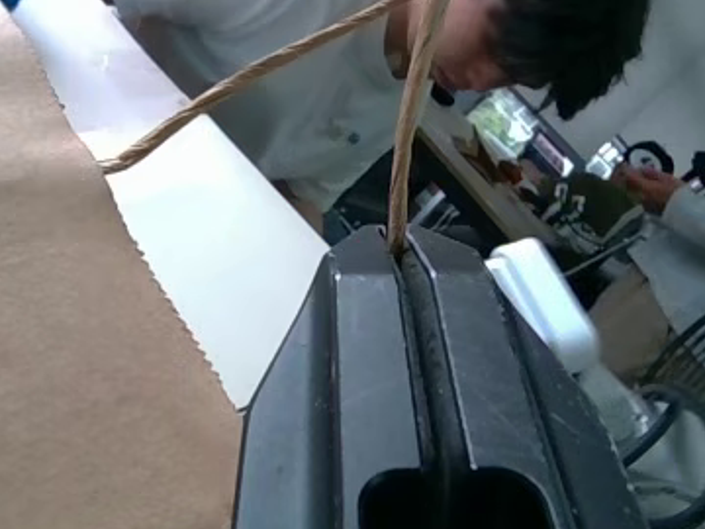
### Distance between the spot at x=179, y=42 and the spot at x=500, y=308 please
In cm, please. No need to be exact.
82 centimetres

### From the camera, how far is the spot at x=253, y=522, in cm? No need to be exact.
6 centimetres

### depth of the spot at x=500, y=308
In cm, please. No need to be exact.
8 centimetres

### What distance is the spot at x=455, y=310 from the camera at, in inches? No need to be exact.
3 inches

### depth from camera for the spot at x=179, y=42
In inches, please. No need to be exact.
33 inches

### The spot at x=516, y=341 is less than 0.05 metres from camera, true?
No

